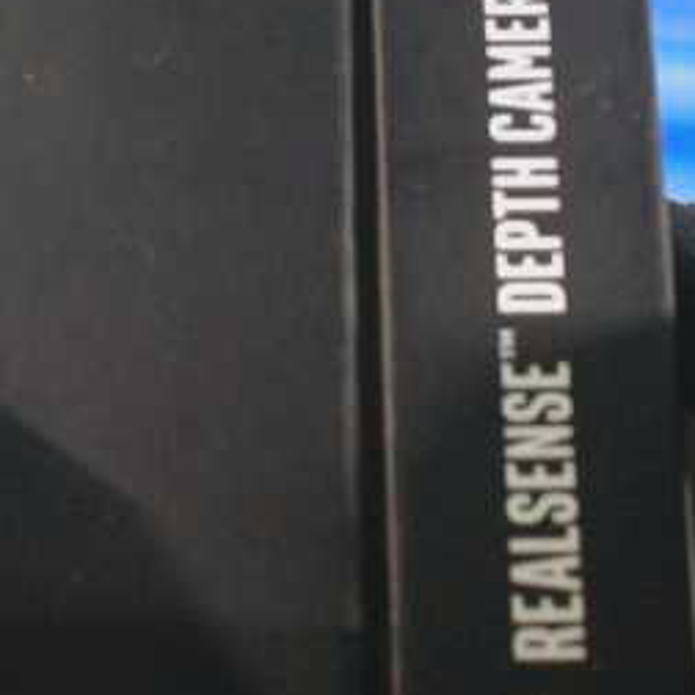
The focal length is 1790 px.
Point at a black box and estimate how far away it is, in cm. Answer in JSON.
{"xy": [541, 602], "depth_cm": 12.3}
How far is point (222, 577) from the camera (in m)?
0.125
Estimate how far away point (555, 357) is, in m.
0.128
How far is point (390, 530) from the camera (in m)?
0.126
